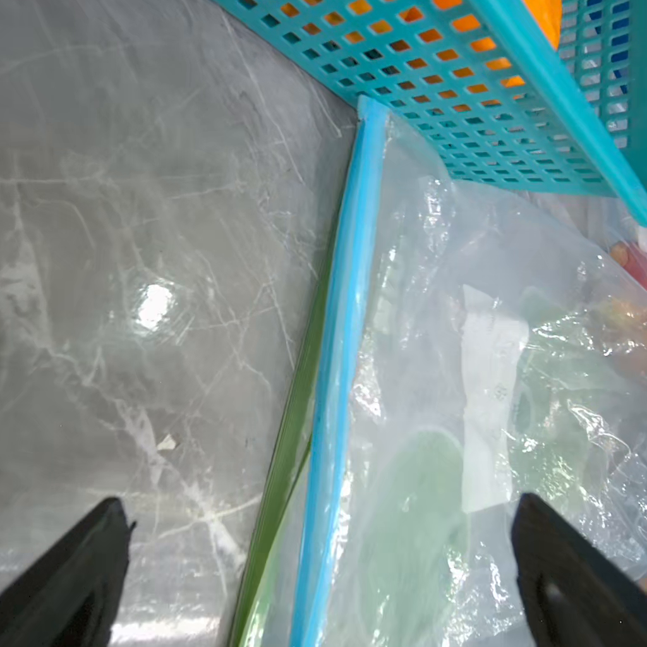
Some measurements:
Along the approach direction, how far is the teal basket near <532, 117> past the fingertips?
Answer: 11.4 cm.
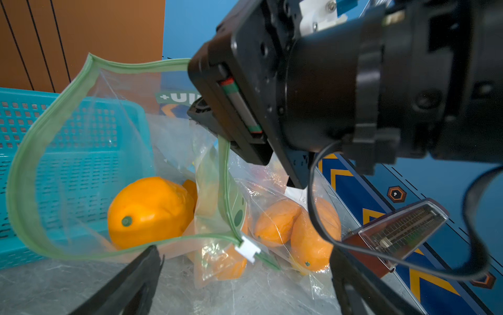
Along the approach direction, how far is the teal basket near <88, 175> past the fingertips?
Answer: 21.8 cm.
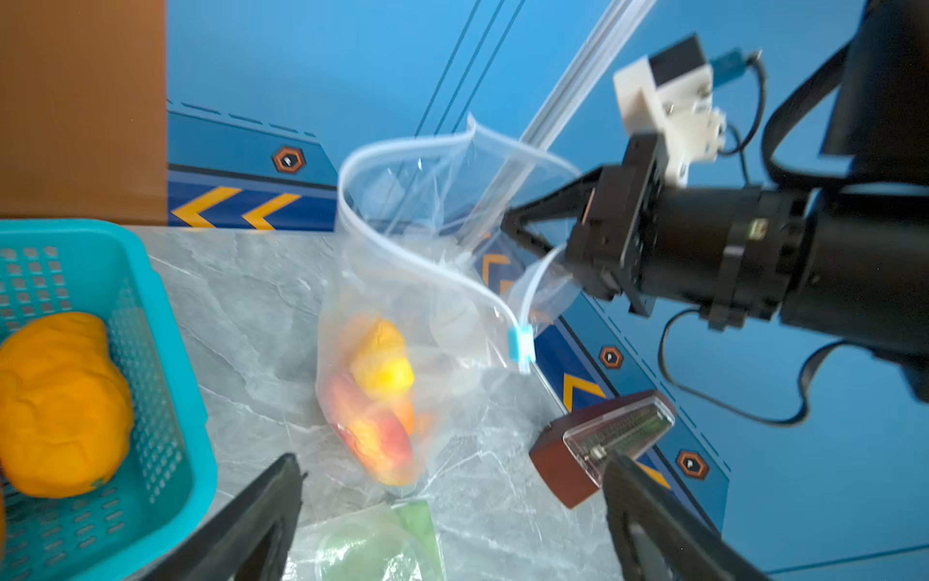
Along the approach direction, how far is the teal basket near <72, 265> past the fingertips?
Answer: 19.7 cm.
